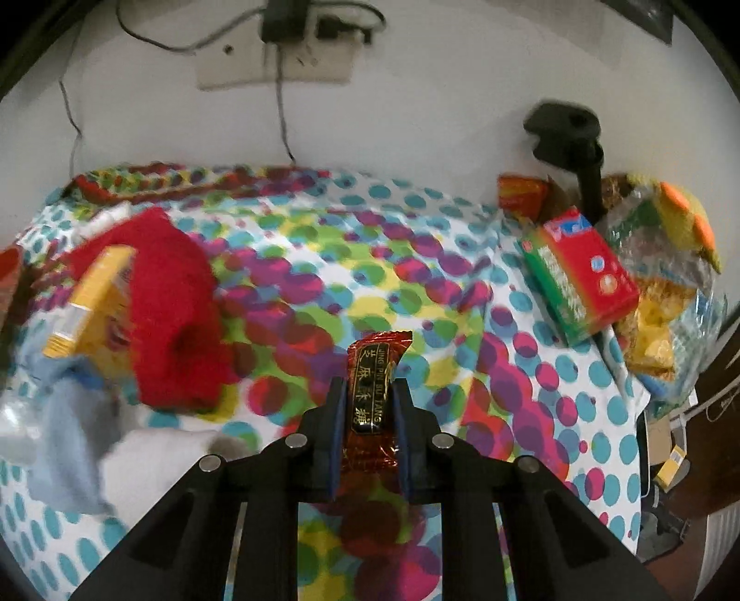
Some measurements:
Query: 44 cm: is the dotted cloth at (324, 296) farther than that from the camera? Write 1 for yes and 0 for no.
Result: 0
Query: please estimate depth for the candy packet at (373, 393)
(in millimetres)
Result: Its depth is about 109 mm.
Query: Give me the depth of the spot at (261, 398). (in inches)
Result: Depth: 5.5 in.
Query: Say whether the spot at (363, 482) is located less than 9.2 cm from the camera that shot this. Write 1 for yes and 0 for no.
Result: 0
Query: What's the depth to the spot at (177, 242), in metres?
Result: Close to 0.136 m.
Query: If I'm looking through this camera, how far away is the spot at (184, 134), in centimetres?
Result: It's about 24.0 cm away.
